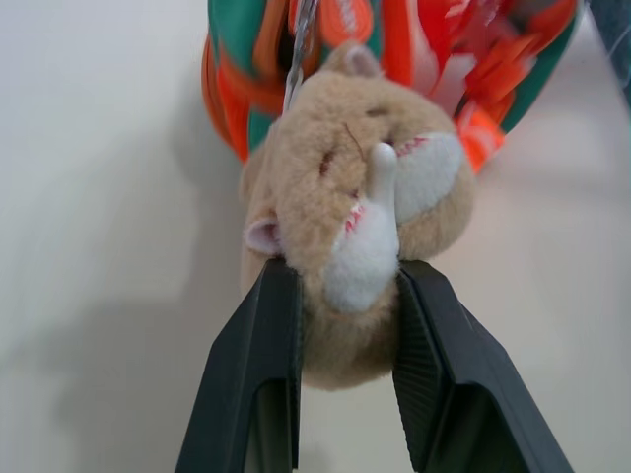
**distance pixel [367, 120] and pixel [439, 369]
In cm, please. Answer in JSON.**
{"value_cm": 5.4}

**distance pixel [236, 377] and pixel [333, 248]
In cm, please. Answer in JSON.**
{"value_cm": 3.0}

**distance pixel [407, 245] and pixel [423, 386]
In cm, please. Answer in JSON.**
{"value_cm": 3.2}

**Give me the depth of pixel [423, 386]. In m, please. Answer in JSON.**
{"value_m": 0.067}

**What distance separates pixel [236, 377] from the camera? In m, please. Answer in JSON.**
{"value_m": 0.061}

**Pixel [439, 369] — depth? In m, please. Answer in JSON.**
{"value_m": 0.061}

